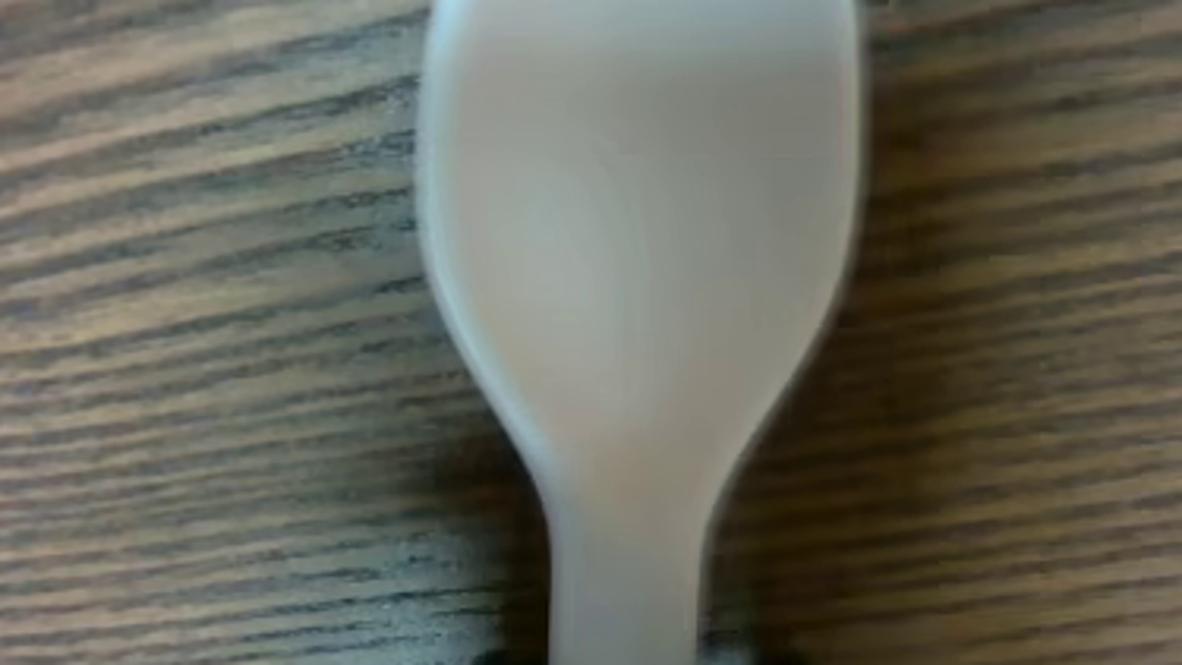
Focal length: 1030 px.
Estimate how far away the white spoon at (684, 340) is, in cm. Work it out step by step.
Physical size ≈ 3.0 cm
Edge pixels: (455, 340), (814, 340)
Size in pixels = 814 − 455 = 359 px
Depth = focal length × physical size ÷ size in pixels = 1030 × 3.0 ÷ 359 = 8.6 cm
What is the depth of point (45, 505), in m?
0.095
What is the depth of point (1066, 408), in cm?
8.9
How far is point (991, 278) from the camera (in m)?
0.086
